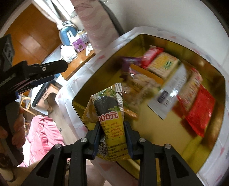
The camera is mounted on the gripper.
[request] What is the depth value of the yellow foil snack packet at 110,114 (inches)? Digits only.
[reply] 3.9
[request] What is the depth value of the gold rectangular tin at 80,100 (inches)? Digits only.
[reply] 7.5
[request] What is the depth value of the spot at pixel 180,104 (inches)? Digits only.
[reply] 5.1
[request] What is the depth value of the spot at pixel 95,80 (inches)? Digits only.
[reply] 7.7
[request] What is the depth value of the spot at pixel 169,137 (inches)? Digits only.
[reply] 5.1
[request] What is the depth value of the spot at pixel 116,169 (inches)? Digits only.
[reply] 5.3
